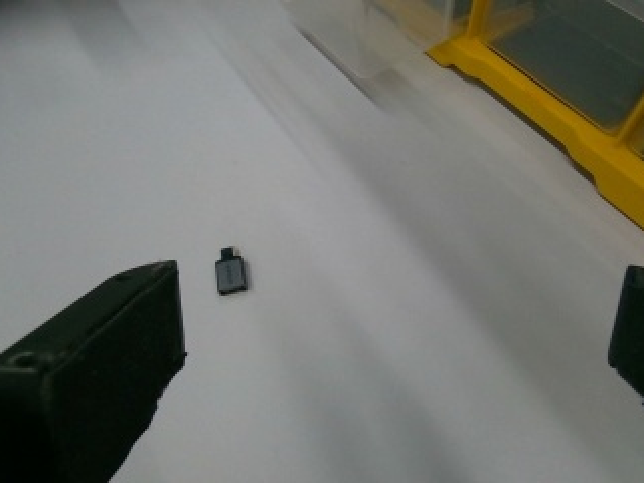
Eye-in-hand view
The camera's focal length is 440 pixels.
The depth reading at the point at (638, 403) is 18.3 centimeters.
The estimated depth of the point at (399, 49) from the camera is 27.2 centimeters.
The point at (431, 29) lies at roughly 27.2 centimeters from the camera.
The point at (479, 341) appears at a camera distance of 20.5 centimeters.
